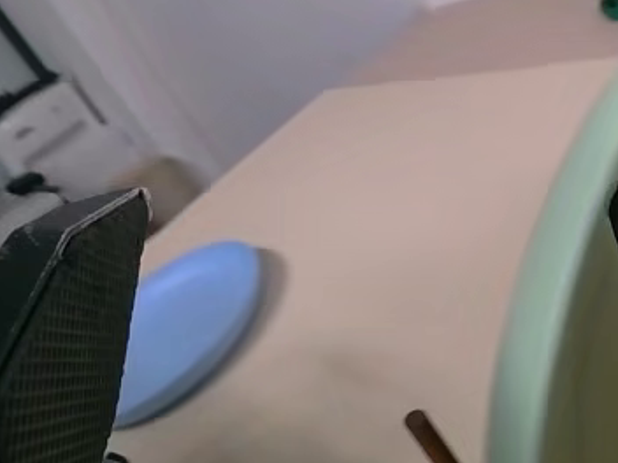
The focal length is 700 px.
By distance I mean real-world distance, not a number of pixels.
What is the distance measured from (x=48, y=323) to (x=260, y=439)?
0.357 metres

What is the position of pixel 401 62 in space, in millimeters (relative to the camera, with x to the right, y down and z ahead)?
(108, -199, 800)

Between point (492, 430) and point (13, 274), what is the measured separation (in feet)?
0.193

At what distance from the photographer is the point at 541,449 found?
8.7 cm

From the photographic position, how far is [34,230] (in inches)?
3.00

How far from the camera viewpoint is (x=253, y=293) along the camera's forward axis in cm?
51.6

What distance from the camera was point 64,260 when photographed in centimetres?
7.2

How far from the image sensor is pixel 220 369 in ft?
1.616

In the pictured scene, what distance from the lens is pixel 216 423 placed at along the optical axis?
17.54 inches

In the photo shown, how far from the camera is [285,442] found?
39.3cm

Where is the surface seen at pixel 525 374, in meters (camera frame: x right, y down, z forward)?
(0.027, 0.018, 0.088)

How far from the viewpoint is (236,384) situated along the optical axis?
0.467 metres

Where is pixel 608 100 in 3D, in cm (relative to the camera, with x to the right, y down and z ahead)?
(4.2, -1.8, 9.5)

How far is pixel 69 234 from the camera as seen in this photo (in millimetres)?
76
